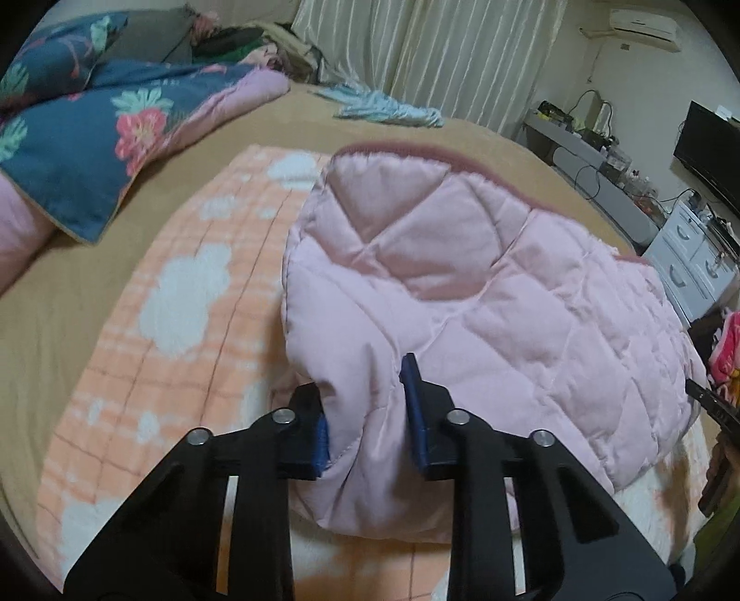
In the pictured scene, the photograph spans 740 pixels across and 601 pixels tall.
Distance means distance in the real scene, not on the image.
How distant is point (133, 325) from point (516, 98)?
2994 mm

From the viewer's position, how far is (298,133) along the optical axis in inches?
23.59

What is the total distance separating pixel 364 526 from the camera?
0.073 m

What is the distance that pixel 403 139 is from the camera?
27.78 inches

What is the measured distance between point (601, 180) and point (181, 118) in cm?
214.4

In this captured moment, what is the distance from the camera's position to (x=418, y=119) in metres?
0.866

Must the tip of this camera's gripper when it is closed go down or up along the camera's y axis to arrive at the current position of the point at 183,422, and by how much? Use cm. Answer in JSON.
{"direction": "down", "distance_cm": 5.5}

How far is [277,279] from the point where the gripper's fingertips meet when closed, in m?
0.175

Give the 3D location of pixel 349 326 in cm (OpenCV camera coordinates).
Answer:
(-0.7, 1.2, 10.3)

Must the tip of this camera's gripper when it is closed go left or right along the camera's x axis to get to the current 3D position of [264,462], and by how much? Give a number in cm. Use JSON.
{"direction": "left", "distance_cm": 2.5}

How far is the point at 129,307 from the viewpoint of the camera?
20.9 cm

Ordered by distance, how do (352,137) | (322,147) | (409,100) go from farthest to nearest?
(409,100)
(352,137)
(322,147)

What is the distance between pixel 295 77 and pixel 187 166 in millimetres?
1782

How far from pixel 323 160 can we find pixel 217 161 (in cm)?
20.5

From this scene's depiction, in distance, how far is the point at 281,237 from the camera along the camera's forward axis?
31.6 centimetres

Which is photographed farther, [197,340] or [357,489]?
[197,340]

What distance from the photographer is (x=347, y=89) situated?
3.523 feet

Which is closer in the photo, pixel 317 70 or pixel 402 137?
pixel 402 137

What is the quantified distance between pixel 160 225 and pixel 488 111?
9.039 feet

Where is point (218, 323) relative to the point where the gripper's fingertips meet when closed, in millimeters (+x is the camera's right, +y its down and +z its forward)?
(-131, -10, 91)

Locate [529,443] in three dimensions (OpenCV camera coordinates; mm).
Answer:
(44, 41, 61)

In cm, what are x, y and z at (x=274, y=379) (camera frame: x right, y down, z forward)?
(-7.2, 6.4, 20.0)

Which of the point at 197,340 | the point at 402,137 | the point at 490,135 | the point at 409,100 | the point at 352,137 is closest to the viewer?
the point at 197,340

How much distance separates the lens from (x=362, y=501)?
2.95 inches

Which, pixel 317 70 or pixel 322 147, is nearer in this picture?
pixel 322 147

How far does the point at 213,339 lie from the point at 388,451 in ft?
0.615

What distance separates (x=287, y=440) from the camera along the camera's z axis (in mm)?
68
